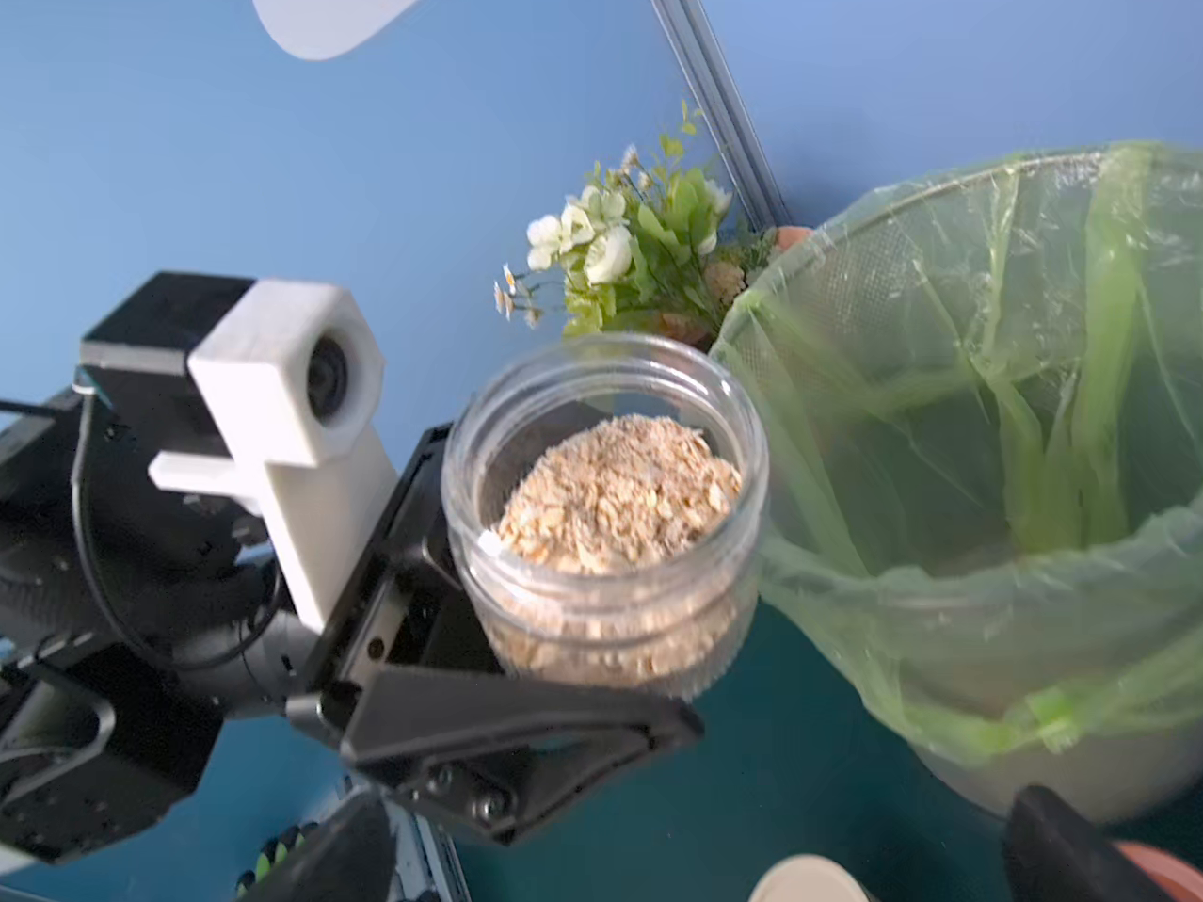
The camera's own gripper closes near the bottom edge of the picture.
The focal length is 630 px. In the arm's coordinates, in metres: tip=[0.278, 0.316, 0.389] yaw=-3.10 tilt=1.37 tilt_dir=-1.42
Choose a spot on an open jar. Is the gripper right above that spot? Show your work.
Open jar: pixel (610, 618)
Where the gripper would land: below the image
Offset right in the image ≈ -0.021 m
Offset up in the image ≈ 0.048 m
Image right, in the arm's axes = (cos(yaw), sin(yaw)) = (cos(-3.10), sin(-3.10)) = (-0.999, -0.042)
Image up, in the arm's axes = (-sin(yaw), cos(yaw)) = (0.042, -0.999)
Move = offset right × image right + offset up × image up = -0.021 × (-0.999, -0.042) + 0.048 × (0.042, -0.999) = (0.023, -0.047) m
Target = tip + move = (0.278, 0.316) + (0.023, -0.047) = (0.301, 0.269) m
Length of the move = √(0.023² + (-0.047)²) = 0.052 m
Lined up (within 0.02 m)? 0.052 ≥ 0.02, so no
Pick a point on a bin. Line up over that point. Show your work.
Bin: pixel (1194, 548)
Where the gripper would land: below the image
Offset right in the image ≈ 0.114 m
Offset up in the image ≈ 0.086 m
Image right, in the arm's axes = (cos(yaw), sin(yaw)) = (cos(-3.10), sin(-3.10)) = (-0.999, -0.042)
Image up, in the arm's axes = (-sin(yaw), cos(yaw)) = (0.042, -0.999)
Move = offset right × image right + offset up × image up = 0.114 × (-0.999, -0.042) + 0.086 × (0.042, -0.999) = (-0.110, -0.091) m
Target = tip + move = (0.278, 0.316) + (-0.110, -0.091) = (0.168, 0.225) m
Length of the move = √((-0.110)² + (-0.091)²) = 0.143 m
Lined up before the move (within 0.02 m)? 0.143 ≥ 0.02, so no
